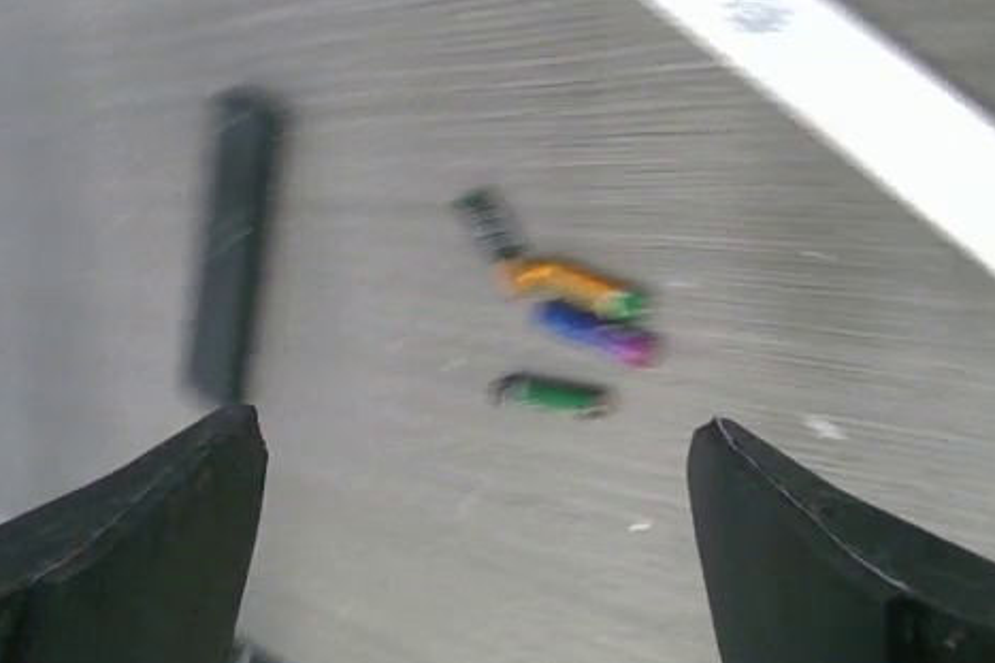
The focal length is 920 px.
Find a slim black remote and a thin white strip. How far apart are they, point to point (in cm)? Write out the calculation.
Slim black remote: pixel (246, 116), depth: about 40.4 cm
Thin white strip: pixel (968, 175), depth: about 24.0 cm
Gap across the image: about 23.9 cm
Depth gap = 40.4 - 24.0 = 16.4 cm
Distance = sqrt(gap across the image^2 + depth gap^2) = sqrt(23.9^2 + 16.4^2) = 29.0 cm
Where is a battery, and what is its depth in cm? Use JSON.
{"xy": [629, 342], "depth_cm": 30.7}
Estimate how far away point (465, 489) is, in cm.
37.3
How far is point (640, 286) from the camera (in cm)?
30.8
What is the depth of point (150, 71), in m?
0.47
